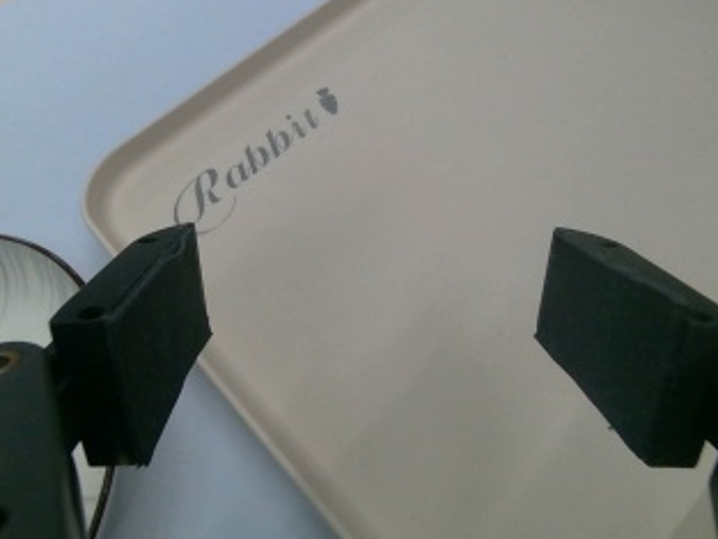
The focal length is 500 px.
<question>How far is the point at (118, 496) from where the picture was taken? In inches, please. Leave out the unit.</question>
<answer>6.4</answer>
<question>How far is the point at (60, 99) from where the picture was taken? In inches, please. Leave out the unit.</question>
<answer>10.8</answer>
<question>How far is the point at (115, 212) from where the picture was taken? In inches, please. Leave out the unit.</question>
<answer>8.8</answer>
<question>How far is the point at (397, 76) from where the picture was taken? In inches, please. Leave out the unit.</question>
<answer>9.8</answer>
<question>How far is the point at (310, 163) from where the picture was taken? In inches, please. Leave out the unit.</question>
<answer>8.9</answer>
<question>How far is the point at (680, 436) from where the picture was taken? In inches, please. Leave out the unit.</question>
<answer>3.1</answer>
